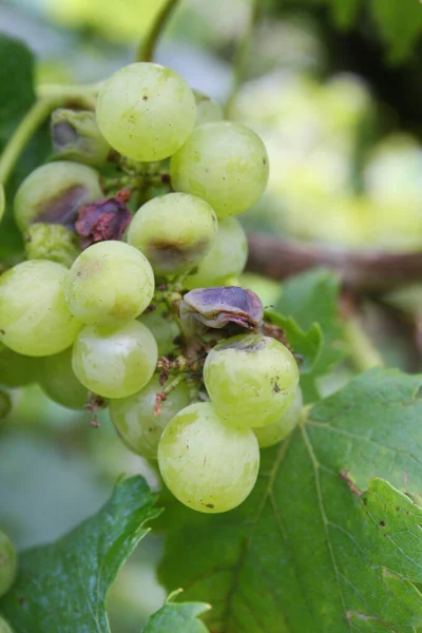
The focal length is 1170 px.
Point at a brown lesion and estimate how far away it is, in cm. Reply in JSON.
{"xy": [174, 254], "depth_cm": 19.4}
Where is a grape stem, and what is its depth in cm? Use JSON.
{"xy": [166, 392], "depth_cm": 19.0}
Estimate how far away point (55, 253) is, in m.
0.201
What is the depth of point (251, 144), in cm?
20.1
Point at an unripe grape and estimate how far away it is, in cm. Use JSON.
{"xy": [208, 460], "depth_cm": 18.2}
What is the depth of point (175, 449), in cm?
18.4
